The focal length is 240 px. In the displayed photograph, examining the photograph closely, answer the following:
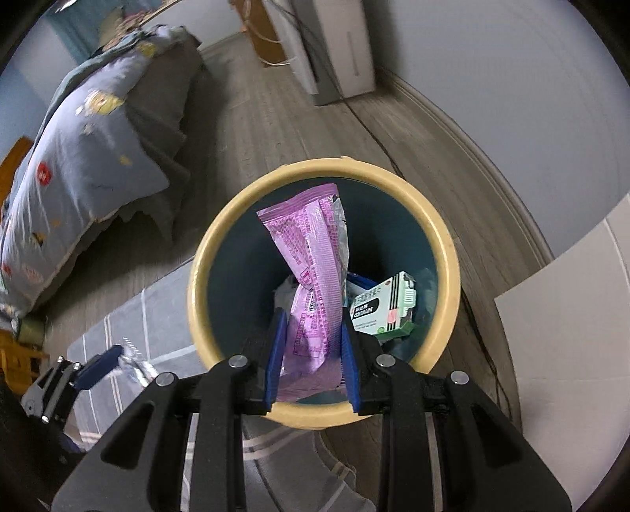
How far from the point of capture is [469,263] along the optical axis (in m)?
0.416

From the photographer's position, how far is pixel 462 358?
1.163 feet

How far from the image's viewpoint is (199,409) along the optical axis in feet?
0.202

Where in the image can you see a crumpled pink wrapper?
(315, 276)

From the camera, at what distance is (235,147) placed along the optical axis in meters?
0.739

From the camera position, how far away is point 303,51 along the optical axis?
0.528m

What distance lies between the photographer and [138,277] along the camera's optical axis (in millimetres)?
636

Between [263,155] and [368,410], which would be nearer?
[368,410]

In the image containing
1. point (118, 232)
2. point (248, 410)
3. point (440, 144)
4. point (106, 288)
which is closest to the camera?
point (248, 410)

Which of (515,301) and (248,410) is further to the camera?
(515,301)

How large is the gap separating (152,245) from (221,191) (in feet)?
0.964

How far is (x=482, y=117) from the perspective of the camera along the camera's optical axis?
35.7cm

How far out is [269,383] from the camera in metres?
0.073

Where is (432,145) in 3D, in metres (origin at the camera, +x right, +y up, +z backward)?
(0.327, 0.306, -0.547)

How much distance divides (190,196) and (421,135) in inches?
28.78

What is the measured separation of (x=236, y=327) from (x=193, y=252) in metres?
0.421

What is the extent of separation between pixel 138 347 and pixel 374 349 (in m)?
0.344

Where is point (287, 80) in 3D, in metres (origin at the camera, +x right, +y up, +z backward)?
(-0.110, 0.796, -0.874)
